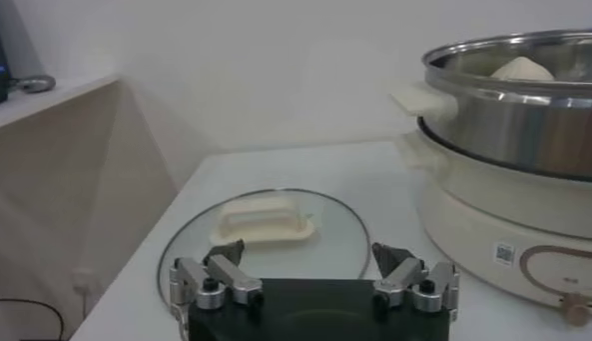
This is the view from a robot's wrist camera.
Prompt: Along the viewing direction, how far away is point (80, 139)?
1. 53.5 inches 2. 19.1 inches 3. 32.0 inches
Response: 3

Prompt: Along the viewing direction, how far away is point (272, 128)?
1. 56.7 inches 2. 29.2 inches
Response: 2

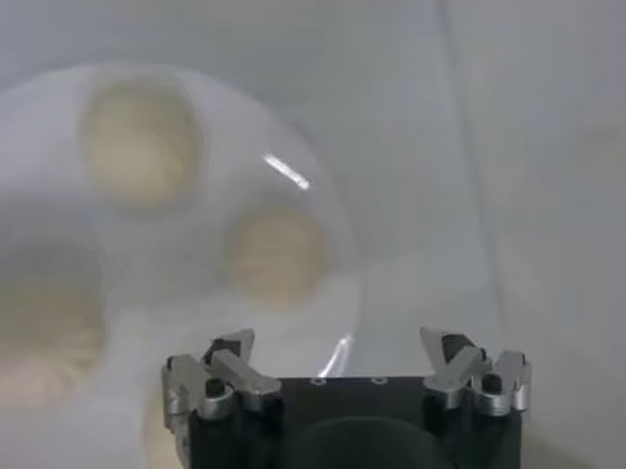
Prompt: Along the viewing direction, how far away is point (321, 395)?
1. 6.1 inches 2. 24.3 inches 3. 12.2 inches
Response: 1

Prompt: Along the viewing direction, how far away is point (272, 145)?
1. 39.6 inches 2. 9.2 inches 3. 24.4 inches 4. 15.0 inches
Response: 4

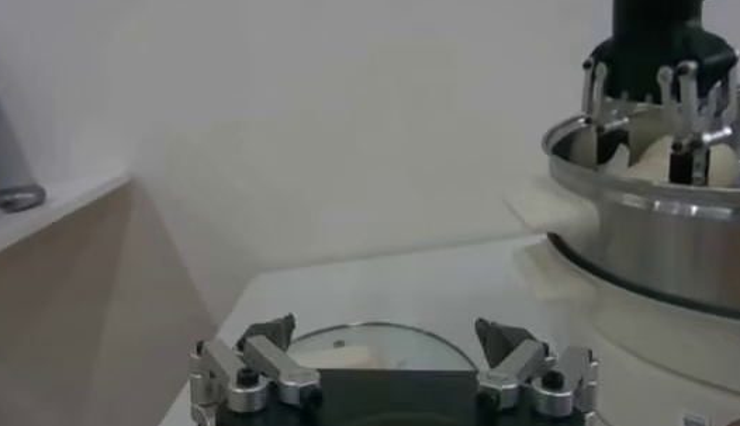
Prompt: Along the viewing direction, how far away is point (493, 186)?
1. 51.1 inches 2. 27.4 inches
Response: 2

Prompt: Along the viewing direction, how far away is point (104, 311)?
1. 19.6 inches 2. 33.8 inches
Response: 2

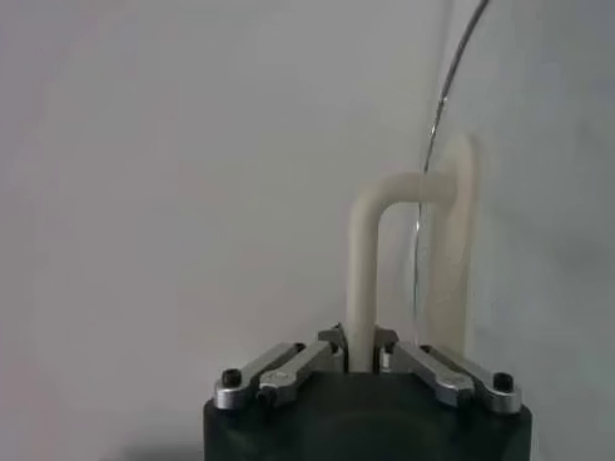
Prompt: Along the viewing direction, how far away is point (120, 119)?
1. 18.5 inches 2. 26.8 inches
Response: 1

Prompt: Along the viewing direction, how far away is point (304, 120)?
1. 30.2 inches 2. 19.0 inches
Response: 2

